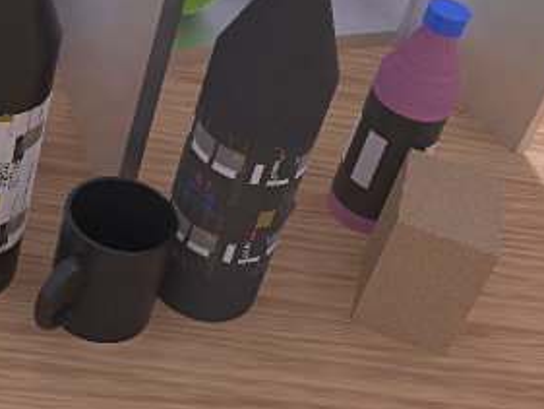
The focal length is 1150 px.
### Tell me which of the spot at (260, 154) and the bottle seen at (399, 115) is more distant from the lens.
bottle seen at (399, 115)

### Tell me which of the spot at (241, 136) and the spot at (144, 142) is more distant from the lens.
spot at (144, 142)

### Tell me which of the spot at (169, 8) and the spot at (362, 171) is more distant from the lens.
spot at (362, 171)

### Tell me which of the spot at (246, 173) and the spot at (382, 66) is more distant from the lens.
spot at (382, 66)

### Give me the depth of the box seen at (430, 252). (in millimeters) Number only.
752

### Say how far the box seen at (430, 252) is from the bottle seen at (399, 115). (in millimeters) Number only.
111

